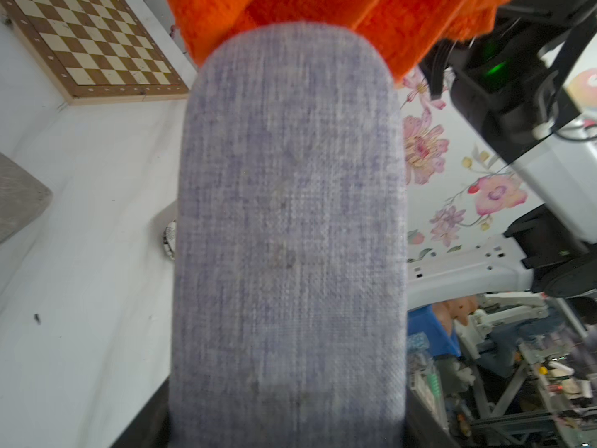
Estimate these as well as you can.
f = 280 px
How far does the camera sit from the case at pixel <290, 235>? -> That's 2.7 inches.
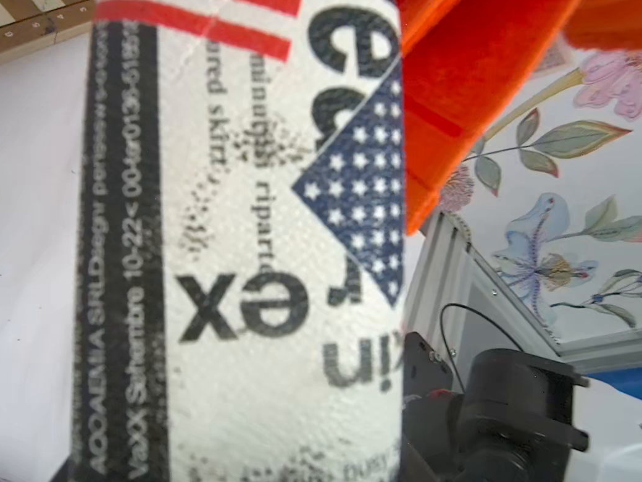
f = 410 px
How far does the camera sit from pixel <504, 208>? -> That's 24.4 inches.
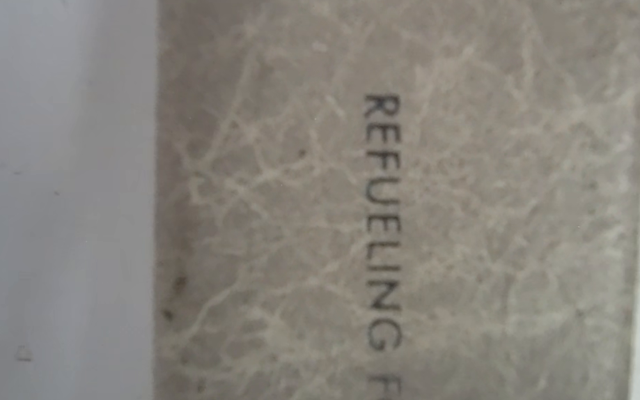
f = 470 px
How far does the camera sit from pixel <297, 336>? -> That's 2.6 inches.
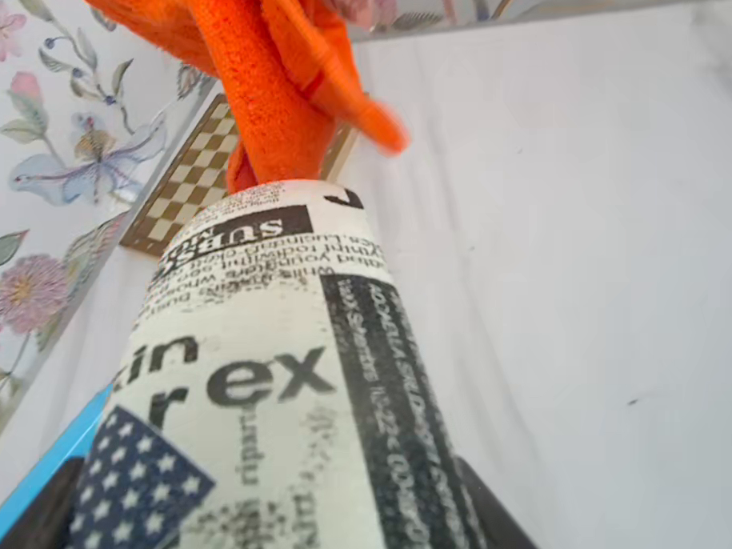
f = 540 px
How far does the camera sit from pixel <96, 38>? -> That's 24.3 inches.
